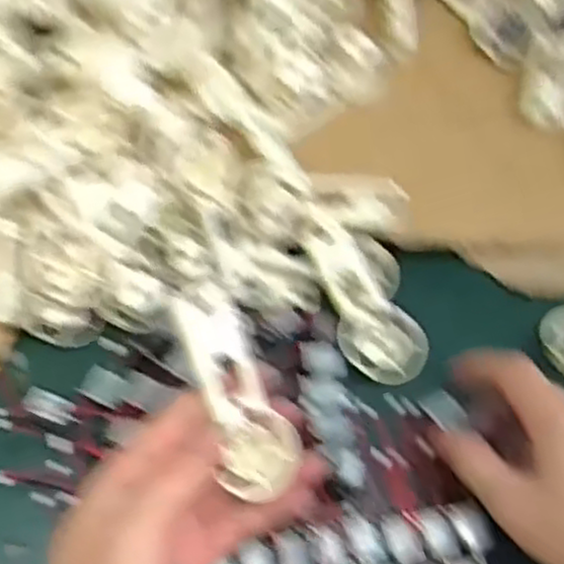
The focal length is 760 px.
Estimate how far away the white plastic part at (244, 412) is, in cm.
32.6
